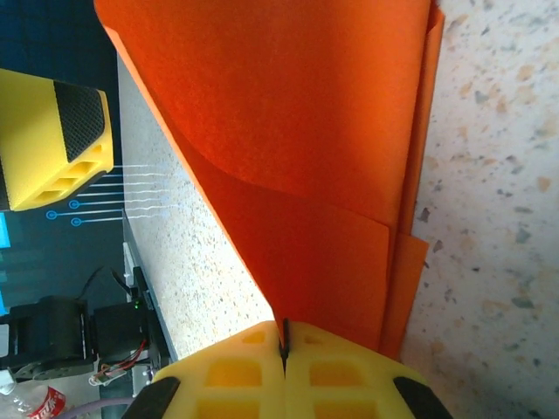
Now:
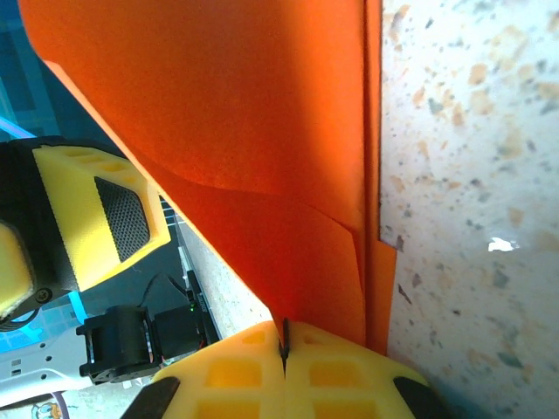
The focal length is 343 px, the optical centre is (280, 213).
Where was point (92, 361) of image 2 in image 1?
[14, 354]
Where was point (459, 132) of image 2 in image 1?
[501, 118]
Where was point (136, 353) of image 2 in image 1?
[69, 348]
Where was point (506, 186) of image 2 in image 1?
[538, 160]
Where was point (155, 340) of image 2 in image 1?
[91, 335]
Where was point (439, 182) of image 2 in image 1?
[475, 160]
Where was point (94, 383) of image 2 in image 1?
[15, 380]
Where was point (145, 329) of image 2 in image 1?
[81, 323]
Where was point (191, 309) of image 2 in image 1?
[136, 306]
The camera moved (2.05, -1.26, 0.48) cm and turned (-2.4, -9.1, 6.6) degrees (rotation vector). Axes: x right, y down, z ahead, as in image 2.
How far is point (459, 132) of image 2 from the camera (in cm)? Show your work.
In image 1: (501, 118)
Lens distortion: small
Corrected for the turn = (501, 118) rotated by (2.4, 9.1, -6.6) degrees = (576, 57)
Disparity in x = 576 - 459 = 117 px
Pixels from centre = 576 - 280 = 296 px
Depth = (focal length · move right - pixels from centre · move ahead) / disparity = (343 · 2.05 - 296 · 0.48) / 117 = (703.15 - 142.08) / 117 = 561.07 / 117 = 4.8 cm
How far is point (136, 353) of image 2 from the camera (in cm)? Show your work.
In image 1: (69, 348)
Lens distortion: small
Corrected for the turn = (69, 348) rotated by (2.4, 9.1, -6.6) degrees = (155, 341)
Disparity in x = 155 - 136 = 19 px
Pixels from centre = 155 - 280 = -125 px
Depth = (focal length · move right - pixels from centre · move ahead) / disparity = (343 · 2.05 - (-125) · 0.48) / 19 = (703.15 - (-60)) / 19 = 763.15 / 19 = 40.2 cm
